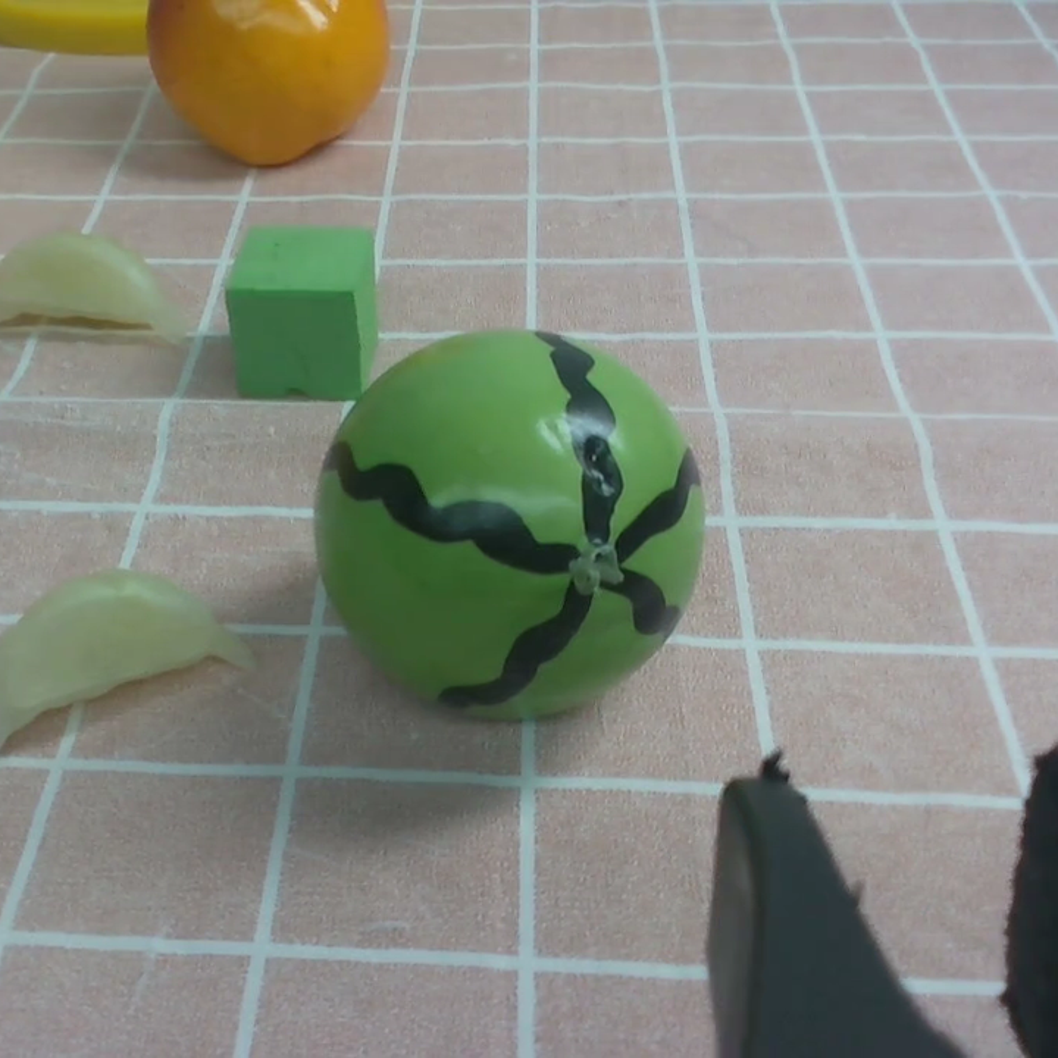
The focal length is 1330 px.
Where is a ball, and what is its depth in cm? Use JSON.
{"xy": [510, 490], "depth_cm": 22.8}
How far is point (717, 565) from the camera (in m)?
0.31
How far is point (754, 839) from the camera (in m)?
0.10
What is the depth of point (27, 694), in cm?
27.2
